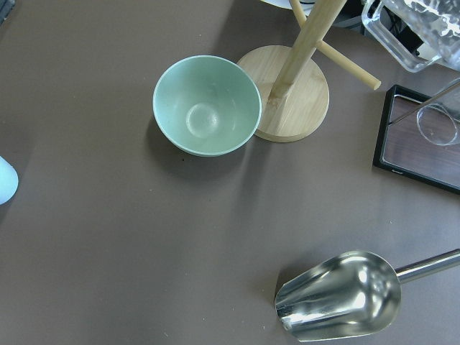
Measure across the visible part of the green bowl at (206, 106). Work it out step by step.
True size ~ 13.3 cm
Opposite edges: (175, 63), (238, 147)
Size in the image = sqrt((238 - 175)**2 + (147 - 63)**2) = 105 px
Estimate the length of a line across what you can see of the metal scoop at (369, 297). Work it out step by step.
True size ~ 9.2 cm
Opposite edges: (364, 251), (374, 332)
Size in the image = sqrt((374 - 364)**2 + (332 - 251)**2) = 82 px
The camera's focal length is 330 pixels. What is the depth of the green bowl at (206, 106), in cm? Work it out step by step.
Distance = focal length * true size / size in the image = 330 * 13.3 / 105 = 41.8 cm
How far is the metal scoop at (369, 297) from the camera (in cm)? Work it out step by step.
Distance = focal length * true size / size in the image = 330 * 9.2 / 82 = 37.0 cm
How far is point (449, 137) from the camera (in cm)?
50.6
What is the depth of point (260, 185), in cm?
45.1
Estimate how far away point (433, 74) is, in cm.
53.4
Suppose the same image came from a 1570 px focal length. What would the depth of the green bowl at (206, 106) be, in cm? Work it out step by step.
Distance = focal length * true size / size in the image = 1570 * 13.3 / 105 = 198.9 cm
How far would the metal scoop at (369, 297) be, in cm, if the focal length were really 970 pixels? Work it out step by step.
Distance = focal length * true size / size in the image = 970 * 9.2 / 82 = 108.8 cm
